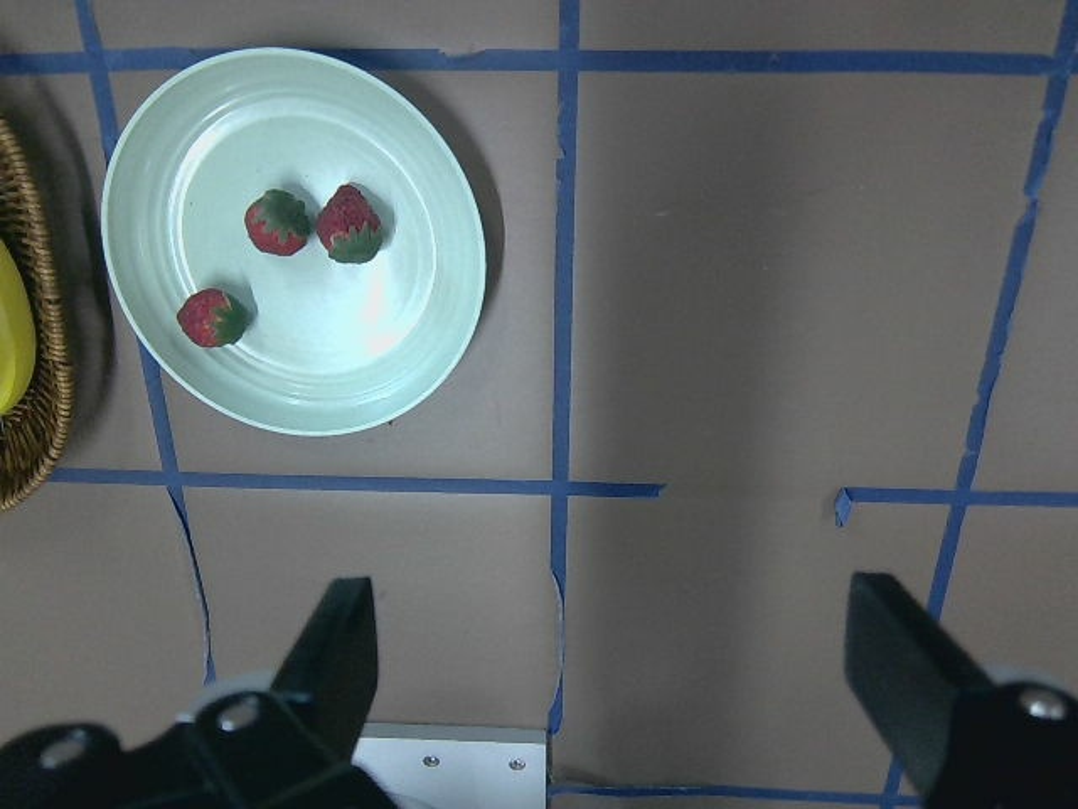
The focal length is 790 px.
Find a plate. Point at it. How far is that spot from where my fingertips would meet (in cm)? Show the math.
Where the fingertips would meet: pixel (609, 593), depth ≈ 15.9 cm
Plate: pixel (349, 344), depth ≈ 43.7 cm
Forward = object depth − fingertip depth = 43.7 − 15.9 = 27.8 cm
Right of the fingertips ≈ -12.4 cm
Down from the fingertips ≈ -7.0 cm
Distance = √(forward² + right² + down²) = √(27.8² + (-12.4)² + (-7.0)²) = 31.2 cm
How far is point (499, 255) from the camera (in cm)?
42.2
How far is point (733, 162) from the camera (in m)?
0.40
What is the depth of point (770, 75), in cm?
38.4
